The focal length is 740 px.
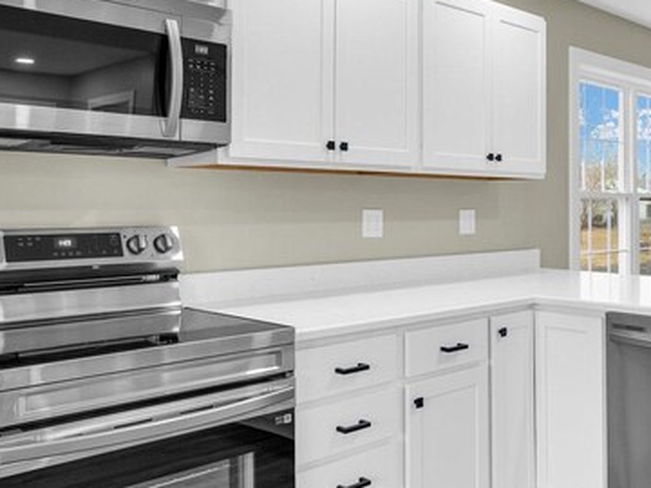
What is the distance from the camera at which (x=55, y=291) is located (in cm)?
216

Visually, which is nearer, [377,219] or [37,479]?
[37,479]

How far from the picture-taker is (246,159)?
2.37m

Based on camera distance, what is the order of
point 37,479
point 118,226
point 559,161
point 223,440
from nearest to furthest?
point 37,479, point 223,440, point 118,226, point 559,161

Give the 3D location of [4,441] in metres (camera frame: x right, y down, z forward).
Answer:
(-0.65, 0.40, 1.53)

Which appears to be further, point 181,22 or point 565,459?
point 565,459

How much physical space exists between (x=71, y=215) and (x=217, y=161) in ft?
1.60

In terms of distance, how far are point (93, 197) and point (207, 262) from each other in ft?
1.59

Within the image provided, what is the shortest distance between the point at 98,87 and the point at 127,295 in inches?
26.2

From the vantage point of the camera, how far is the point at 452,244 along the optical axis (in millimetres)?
3677

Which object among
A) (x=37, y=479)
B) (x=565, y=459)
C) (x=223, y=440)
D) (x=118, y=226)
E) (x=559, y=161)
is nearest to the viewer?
(x=37, y=479)

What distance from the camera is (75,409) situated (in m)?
1.63

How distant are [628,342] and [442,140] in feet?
3.41

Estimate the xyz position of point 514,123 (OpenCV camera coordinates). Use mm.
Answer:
(862, -551, 3389)

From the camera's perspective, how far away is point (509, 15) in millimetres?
3334

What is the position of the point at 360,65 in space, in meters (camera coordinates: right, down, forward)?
(0.13, -0.66, 2.71)

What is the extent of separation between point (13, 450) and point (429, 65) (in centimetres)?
212

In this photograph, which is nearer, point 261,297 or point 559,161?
point 261,297

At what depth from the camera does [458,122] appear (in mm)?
3109

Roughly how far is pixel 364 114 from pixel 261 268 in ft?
2.28

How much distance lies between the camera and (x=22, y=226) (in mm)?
2211

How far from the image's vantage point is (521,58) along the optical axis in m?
3.42

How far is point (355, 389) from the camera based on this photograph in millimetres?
2282
